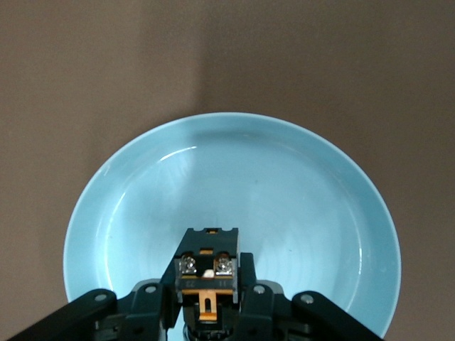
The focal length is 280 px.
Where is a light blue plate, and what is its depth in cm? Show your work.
Position in the image: (257, 174)
Opposite edges: (79, 197), (395, 234)
Size in the image = √((395 − 79)² + (234 − 197)²) = 318 px
Real size ≈ 16.8 cm
Depth = focal length × real size / size in the image = 280 × 16.8 / 318 = 14.8 cm
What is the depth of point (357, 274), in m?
0.163
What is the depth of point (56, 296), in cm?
18.0
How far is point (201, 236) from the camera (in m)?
0.137
